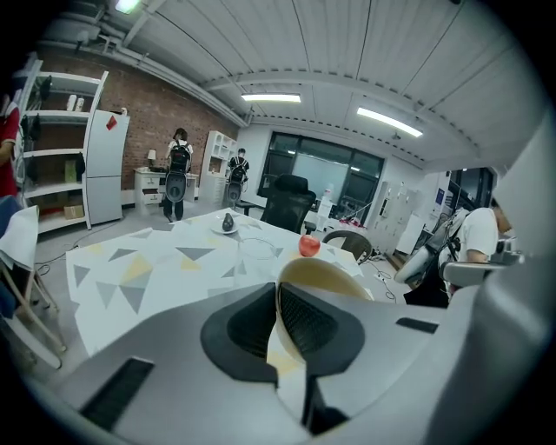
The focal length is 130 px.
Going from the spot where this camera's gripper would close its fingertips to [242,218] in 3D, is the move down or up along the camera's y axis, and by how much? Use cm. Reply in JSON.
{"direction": "up", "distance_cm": 5.8}

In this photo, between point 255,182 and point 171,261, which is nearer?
point 171,261

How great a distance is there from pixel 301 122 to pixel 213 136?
8.254ft

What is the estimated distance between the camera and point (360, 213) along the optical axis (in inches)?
143.01

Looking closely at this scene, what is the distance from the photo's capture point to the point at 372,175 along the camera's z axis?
132.64 inches

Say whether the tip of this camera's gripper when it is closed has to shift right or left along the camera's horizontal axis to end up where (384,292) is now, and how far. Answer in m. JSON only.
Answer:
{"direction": "right", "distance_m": 1.619}

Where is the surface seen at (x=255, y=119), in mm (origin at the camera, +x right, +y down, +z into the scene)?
(-678, -3252, 3631)

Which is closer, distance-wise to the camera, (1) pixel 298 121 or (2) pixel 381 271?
(2) pixel 381 271

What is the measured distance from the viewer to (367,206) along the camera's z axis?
3507 millimetres

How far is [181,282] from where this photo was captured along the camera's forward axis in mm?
215

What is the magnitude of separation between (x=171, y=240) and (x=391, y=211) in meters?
4.077

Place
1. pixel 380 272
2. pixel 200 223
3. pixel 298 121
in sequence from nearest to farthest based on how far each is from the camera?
pixel 200 223 < pixel 380 272 < pixel 298 121

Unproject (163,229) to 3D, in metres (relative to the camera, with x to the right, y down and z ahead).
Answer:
(-0.382, 0.032, 0.363)

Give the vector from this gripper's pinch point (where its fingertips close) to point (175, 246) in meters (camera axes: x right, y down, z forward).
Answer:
(-0.291, 0.022, 0.199)

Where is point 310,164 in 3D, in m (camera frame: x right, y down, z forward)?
(1.059, -1.720, 3.866)

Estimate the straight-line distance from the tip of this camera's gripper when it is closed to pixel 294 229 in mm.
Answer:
1256

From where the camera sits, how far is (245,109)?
10.613 feet

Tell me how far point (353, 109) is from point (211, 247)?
3449mm

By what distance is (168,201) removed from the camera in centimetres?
185.2

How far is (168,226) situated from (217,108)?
12.219ft

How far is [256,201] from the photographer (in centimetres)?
424.1

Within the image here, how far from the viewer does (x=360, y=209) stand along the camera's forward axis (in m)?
3.581

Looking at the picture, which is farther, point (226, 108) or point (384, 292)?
point (226, 108)

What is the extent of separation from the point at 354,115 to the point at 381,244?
3293 mm

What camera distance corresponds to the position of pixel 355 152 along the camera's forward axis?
3400mm

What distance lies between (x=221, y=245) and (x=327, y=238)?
1.361 metres

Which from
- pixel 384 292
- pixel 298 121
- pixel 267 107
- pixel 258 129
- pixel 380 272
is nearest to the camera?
pixel 384 292
